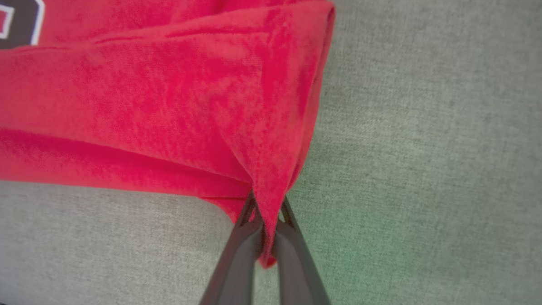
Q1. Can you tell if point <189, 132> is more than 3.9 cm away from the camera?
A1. yes

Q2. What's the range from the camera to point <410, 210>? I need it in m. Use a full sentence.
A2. The camera is separated from point <410, 210> by 0.106 m.

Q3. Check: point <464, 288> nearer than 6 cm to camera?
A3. no

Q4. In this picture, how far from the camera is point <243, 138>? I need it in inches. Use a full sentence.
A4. Measured from the camera, point <243, 138> is 3.5 in away.

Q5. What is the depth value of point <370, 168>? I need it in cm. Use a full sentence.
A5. From where the picture was taken, point <370, 168> is about 10.4 cm away.

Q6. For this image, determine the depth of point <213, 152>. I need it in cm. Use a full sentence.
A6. Measured from the camera, point <213, 152> is 9.4 cm away.

